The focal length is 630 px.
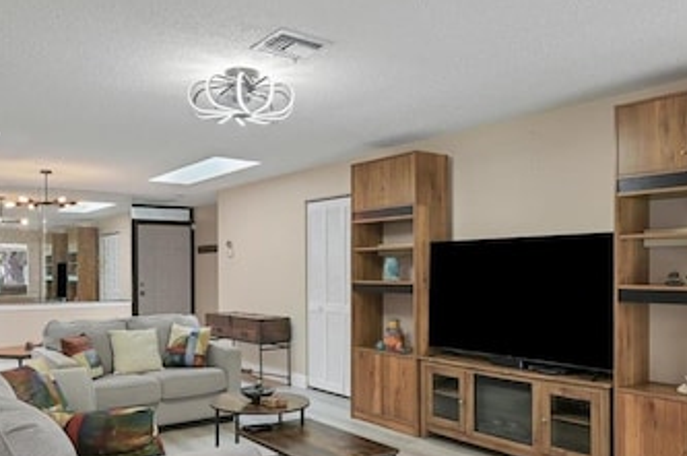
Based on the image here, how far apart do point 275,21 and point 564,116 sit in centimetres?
251

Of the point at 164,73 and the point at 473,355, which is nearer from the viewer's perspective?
the point at 164,73

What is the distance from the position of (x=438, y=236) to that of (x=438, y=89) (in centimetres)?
148

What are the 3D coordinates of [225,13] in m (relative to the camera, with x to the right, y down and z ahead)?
(-0.53, -0.94, 2.86)

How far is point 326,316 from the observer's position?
21.9 feet

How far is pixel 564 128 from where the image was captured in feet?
15.3

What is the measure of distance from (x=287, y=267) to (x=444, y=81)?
12.4 feet

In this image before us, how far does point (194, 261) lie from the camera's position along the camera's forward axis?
9.82m

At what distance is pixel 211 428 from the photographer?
195 inches

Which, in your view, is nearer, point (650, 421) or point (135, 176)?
point (650, 421)

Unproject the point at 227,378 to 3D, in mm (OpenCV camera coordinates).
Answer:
(-1008, 1310, 5266)

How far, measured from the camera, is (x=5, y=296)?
7839 mm

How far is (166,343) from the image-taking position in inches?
214

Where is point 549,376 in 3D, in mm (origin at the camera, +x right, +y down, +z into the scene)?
(1336, 985, 4182)

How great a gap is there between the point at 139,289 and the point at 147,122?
4933 mm

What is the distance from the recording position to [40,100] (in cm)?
403

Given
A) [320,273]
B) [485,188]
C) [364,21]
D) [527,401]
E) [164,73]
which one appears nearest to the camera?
[364,21]

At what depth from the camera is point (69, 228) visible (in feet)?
28.0

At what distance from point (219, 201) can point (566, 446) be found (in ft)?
19.0

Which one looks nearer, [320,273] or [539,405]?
[539,405]

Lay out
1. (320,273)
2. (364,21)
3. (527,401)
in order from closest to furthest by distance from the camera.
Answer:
(364,21) → (527,401) → (320,273)

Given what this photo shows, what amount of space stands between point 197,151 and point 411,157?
6.68ft

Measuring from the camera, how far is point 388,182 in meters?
5.40
